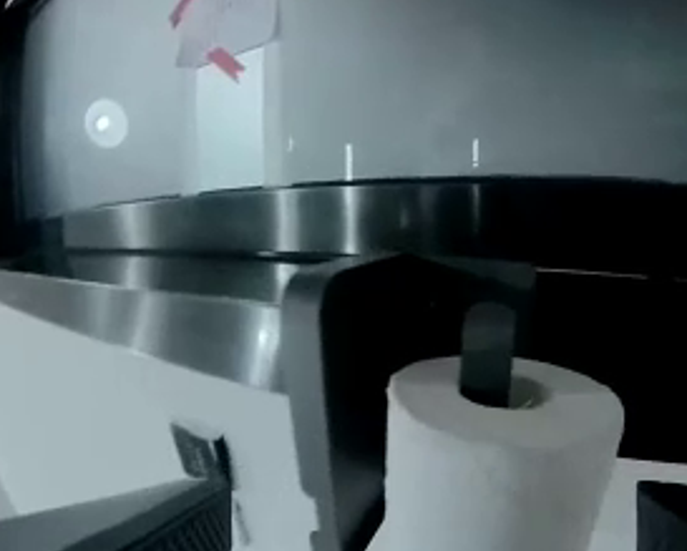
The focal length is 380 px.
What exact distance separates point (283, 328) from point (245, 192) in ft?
1.486

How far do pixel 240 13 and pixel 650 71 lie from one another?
571 millimetres

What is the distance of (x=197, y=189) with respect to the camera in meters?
0.647

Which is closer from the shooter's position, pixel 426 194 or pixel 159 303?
pixel 159 303

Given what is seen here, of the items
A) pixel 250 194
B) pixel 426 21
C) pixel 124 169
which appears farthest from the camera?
pixel 124 169

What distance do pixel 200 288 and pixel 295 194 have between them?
0.207m

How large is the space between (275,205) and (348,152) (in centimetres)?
13.0

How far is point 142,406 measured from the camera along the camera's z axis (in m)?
0.538

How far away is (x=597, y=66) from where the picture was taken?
12.37 inches

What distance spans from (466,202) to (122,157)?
28.48 inches

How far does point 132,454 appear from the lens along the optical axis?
611mm

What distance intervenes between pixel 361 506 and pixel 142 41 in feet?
2.873

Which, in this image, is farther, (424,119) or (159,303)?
(424,119)

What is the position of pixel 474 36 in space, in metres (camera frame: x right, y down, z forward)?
(0.136, -0.275, 0.377)

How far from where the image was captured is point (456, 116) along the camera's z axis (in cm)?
40.5

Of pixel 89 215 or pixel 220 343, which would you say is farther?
pixel 89 215

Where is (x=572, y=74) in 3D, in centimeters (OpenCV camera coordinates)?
(23.0, -22.1, 33.0)

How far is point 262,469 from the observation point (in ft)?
1.367

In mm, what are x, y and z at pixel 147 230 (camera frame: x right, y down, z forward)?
(-376, -88, 716)

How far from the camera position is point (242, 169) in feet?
1.920

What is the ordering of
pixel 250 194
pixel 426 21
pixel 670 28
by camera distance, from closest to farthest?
pixel 670 28 → pixel 426 21 → pixel 250 194

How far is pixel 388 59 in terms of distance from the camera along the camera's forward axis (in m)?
0.435

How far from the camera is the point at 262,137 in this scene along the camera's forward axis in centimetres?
55.4
